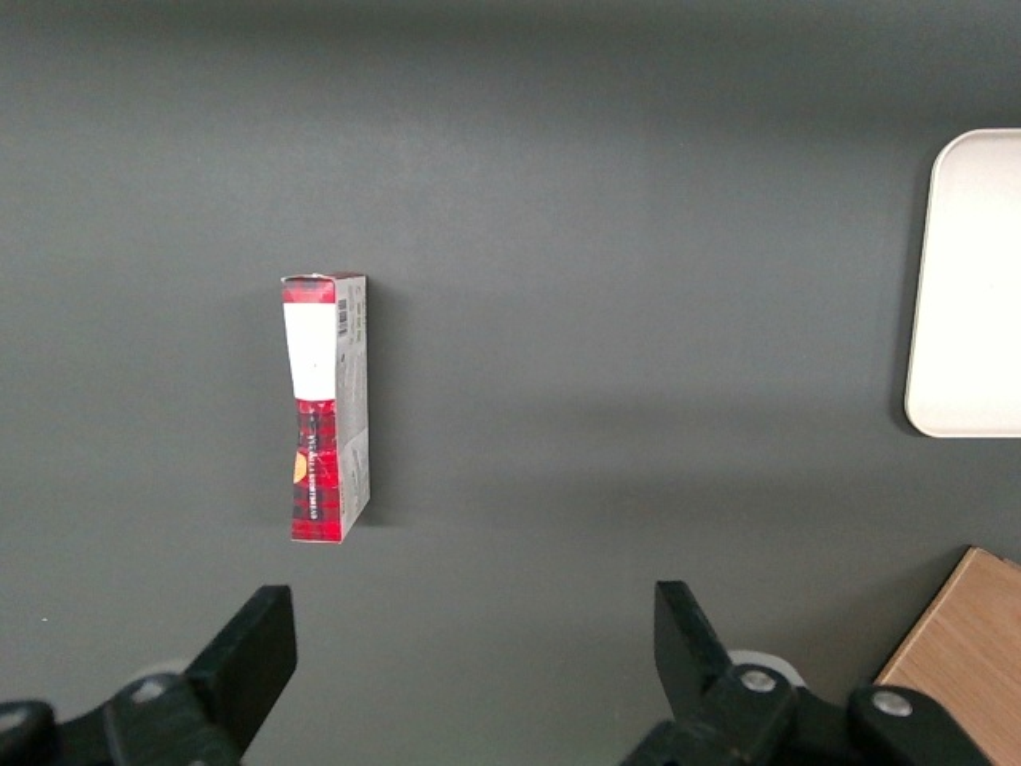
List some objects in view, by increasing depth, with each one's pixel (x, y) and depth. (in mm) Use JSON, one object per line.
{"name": "red and white box", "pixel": [326, 315], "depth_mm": 432}
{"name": "brown wooden block", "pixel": [964, 651], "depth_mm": 540}
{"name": "white tray", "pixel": [964, 379], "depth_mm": 548}

